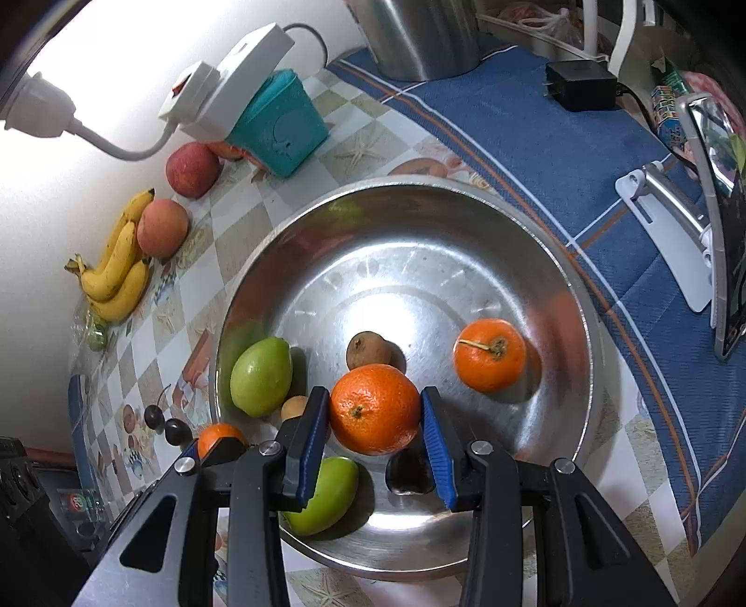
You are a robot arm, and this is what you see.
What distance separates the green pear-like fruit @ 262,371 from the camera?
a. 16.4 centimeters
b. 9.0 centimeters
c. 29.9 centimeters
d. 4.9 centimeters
a
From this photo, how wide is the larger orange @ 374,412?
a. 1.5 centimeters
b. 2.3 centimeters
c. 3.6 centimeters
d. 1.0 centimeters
c
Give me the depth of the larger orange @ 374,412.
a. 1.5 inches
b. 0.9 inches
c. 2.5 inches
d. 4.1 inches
d
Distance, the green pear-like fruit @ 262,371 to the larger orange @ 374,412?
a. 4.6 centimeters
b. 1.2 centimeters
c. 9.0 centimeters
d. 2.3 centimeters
c
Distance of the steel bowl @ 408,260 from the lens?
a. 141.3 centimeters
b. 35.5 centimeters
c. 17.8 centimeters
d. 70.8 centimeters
c
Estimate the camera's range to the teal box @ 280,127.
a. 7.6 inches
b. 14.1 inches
a
